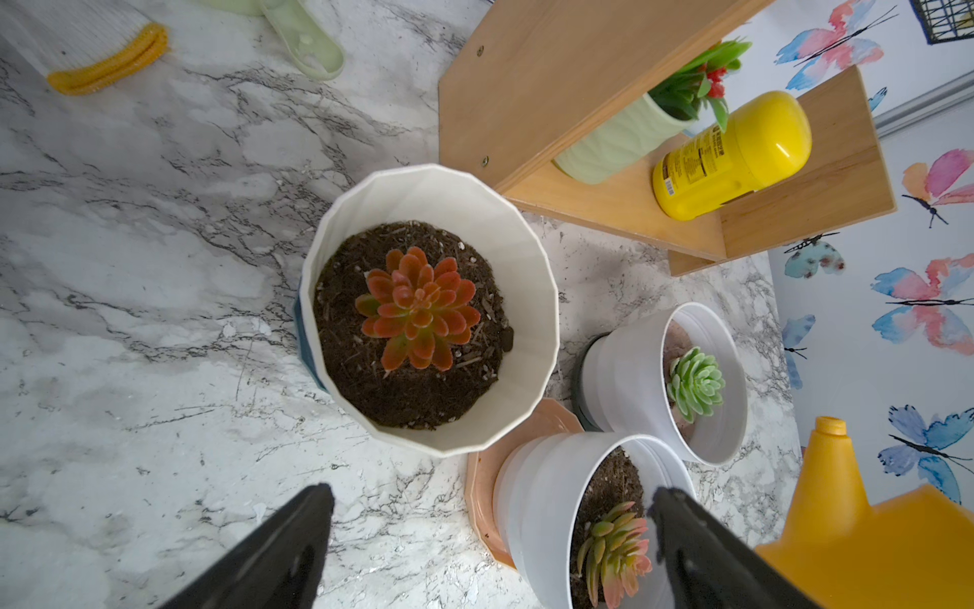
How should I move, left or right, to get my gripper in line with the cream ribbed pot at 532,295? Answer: right
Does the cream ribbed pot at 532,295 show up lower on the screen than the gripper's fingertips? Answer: no
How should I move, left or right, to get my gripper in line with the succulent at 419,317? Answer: left
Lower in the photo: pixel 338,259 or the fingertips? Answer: the fingertips
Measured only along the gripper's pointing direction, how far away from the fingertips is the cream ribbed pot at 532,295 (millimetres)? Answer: 140 mm
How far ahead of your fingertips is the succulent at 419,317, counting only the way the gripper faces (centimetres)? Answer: 9.5 cm
